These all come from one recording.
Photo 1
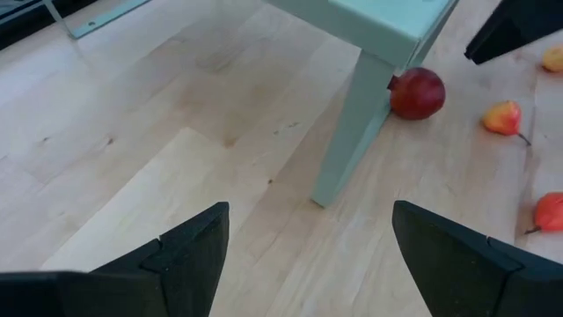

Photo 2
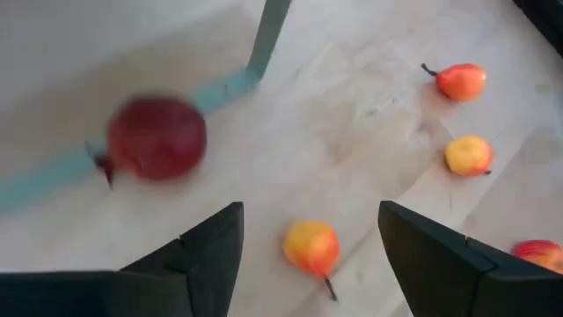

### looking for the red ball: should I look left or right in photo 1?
Right

